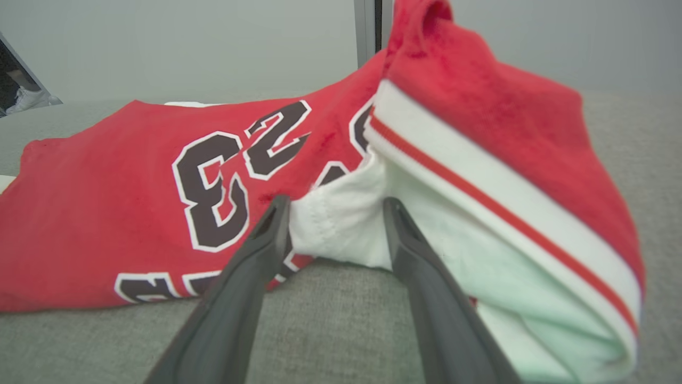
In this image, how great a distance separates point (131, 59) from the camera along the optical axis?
61.9 centimetres

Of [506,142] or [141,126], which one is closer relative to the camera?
[506,142]

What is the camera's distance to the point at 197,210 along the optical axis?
137mm

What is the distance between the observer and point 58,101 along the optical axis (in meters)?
0.79

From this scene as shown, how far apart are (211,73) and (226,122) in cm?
52.4

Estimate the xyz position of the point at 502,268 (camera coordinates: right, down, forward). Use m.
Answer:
(0.050, 0.024, 0.079)

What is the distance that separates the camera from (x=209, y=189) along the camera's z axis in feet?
0.48

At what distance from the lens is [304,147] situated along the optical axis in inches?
4.42

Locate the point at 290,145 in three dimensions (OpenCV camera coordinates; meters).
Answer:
(-0.023, -0.021, 0.125)

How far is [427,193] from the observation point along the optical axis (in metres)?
0.09

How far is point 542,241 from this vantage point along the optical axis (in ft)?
0.24

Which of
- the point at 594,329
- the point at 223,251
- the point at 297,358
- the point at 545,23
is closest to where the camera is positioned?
the point at 594,329

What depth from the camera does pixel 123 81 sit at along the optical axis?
0.68 metres

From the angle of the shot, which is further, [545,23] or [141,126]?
[545,23]

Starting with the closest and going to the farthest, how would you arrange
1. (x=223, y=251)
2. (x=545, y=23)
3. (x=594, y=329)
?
(x=594, y=329)
(x=223, y=251)
(x=545, y=23)

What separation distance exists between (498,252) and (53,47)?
1.06 metres

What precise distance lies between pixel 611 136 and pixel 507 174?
168 mm

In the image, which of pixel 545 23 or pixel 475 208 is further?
pixel 545 23

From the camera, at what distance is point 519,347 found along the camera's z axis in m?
0.08

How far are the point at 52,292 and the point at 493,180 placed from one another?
0.18 metres

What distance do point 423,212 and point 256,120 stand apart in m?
0.13

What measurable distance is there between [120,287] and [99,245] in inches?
1.28

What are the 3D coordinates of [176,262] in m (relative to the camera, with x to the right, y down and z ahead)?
(-0.070, 0.032, 0.111)
